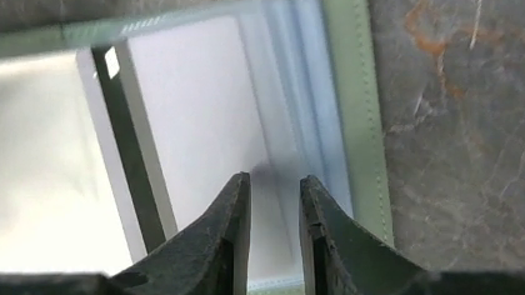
### If the hand sits mid-frame, which side of it, left or right, has more room to spare because of the card holder at (365, 76)?
[a] right [b] left
[b] left

### If one sentence says the card holder at (365, 76) is not left of centre and another says the card holder at (365, 76) is not right of centre, which sentence is correct, the first or the second?
[a] the first [b] the second
[a] the first

### Are both of these false from the camera's view: 'the credit card at (139, 145) is right of the gripper' and 'the gripper is left of the credit card at (139, 145)'?
[a] no [b] yes
[b] yes

